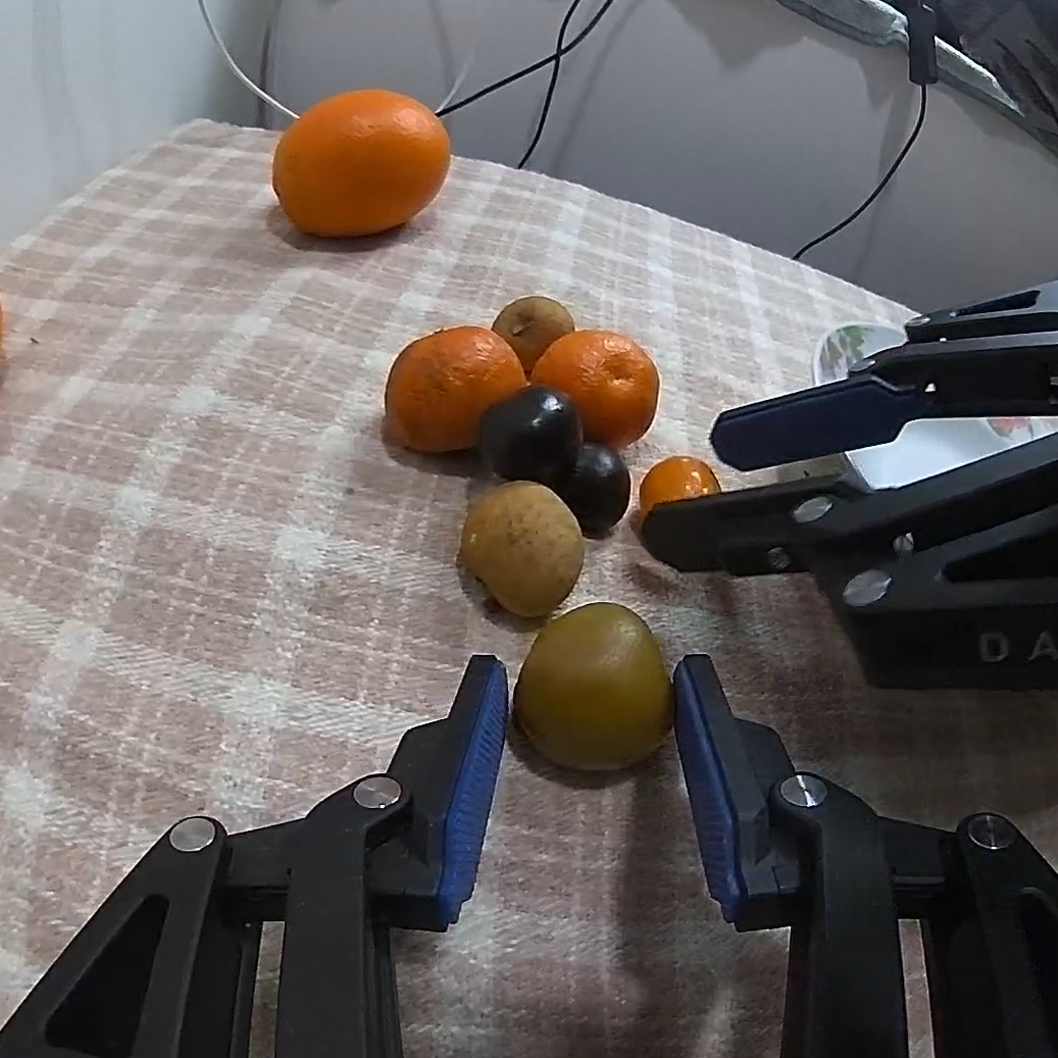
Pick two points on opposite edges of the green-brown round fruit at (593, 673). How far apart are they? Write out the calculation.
True size ≈ 3.4 cm
Endpoints: (593, 603), (593, 771)
Size in the image = 771 - 603 = 168 px
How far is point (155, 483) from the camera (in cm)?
13.5
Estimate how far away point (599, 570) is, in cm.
16.2
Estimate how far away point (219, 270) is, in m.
0.197
